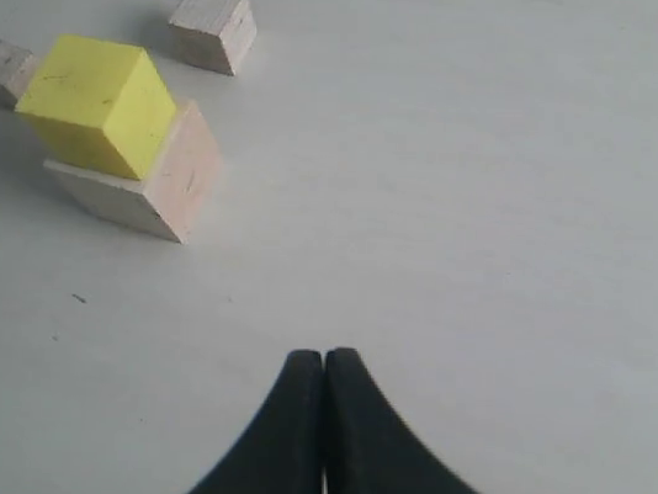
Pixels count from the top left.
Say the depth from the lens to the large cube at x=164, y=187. About 41.2 centimetres from the camera.
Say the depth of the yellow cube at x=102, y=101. About 34.8 centimetres from the camera.
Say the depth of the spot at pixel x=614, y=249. About 42.3 centimetres from the camera.
